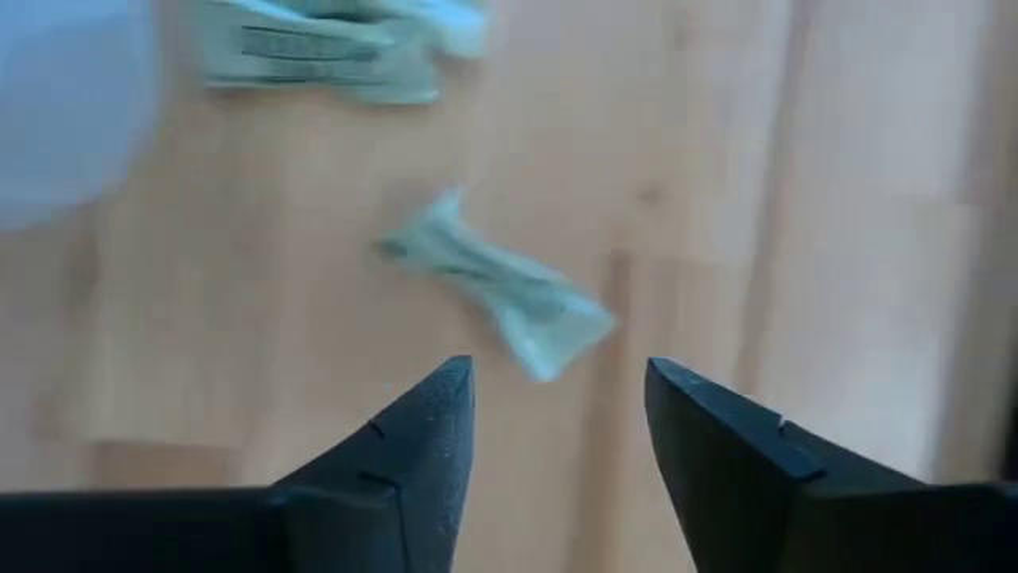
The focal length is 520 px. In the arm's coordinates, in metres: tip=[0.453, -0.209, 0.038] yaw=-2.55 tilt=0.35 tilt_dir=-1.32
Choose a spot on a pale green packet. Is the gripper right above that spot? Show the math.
Pale green packet: at (552, 320)
Going straight down, the gripper lands at: (538, 348)
Gap right in the image ~ 0.004 m
Gap up in the image ~ 0.008 m
Image right, in the arm's axes = (cos(yaw), sin(yaw)) = (cos(-2.55), sin(-2.55)) = (-0.830, -0.558)
Image up, in the arm's axes = (-sin(yaw), cos(yaw)) = (0.558, -0.830)
Move = gap right * image right + gap up * image up = 0.004 * (-0.830, -0.558) + 0.008 * (0.558, -0.830) = (0.001, -0.009) m
Target = tip + move = (0.453, -0.209) + (0.001, -0.009) = (0.454, -0.218) m
Distance to move = sqrt(0.001**2 + (-0.009)**2) = 0.009 m
Lined up (within 0.02 m)? 0.009 < 0.02, so yes
